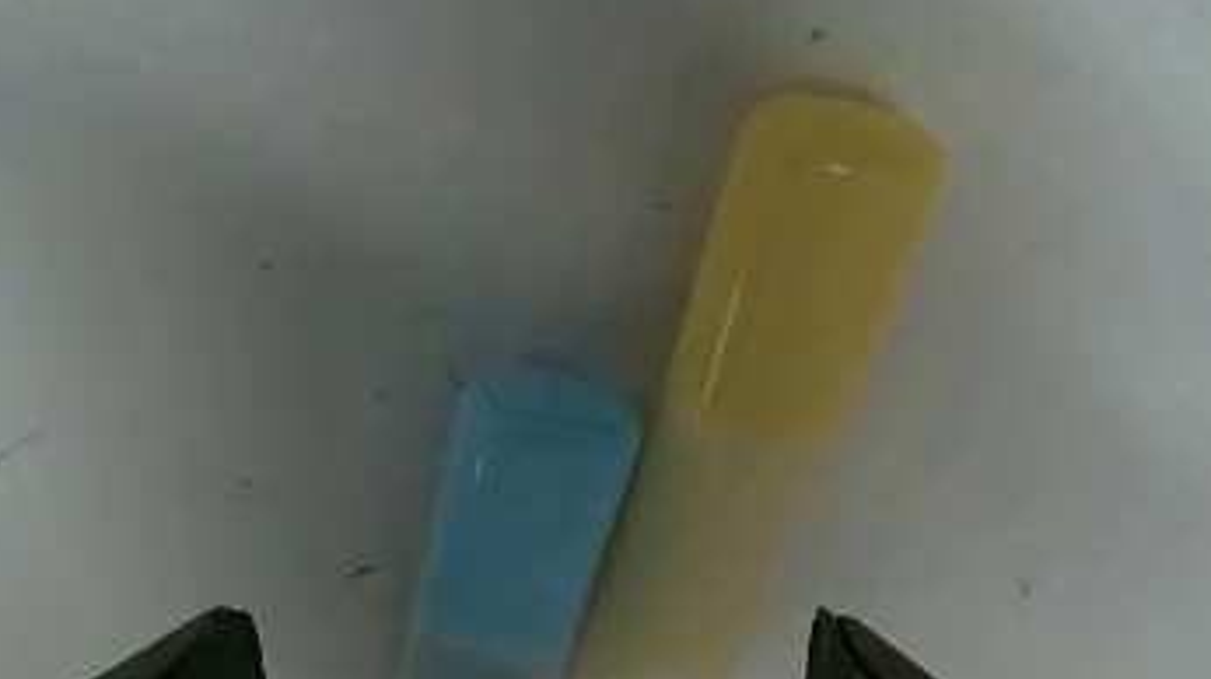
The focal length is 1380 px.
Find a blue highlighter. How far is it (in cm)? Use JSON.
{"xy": [544, 439], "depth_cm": 17.4}
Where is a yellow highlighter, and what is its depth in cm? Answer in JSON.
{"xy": [834, 187], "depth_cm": 15.3}
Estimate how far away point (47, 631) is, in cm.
21.9
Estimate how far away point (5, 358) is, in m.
0.185
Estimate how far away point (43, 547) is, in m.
0.207
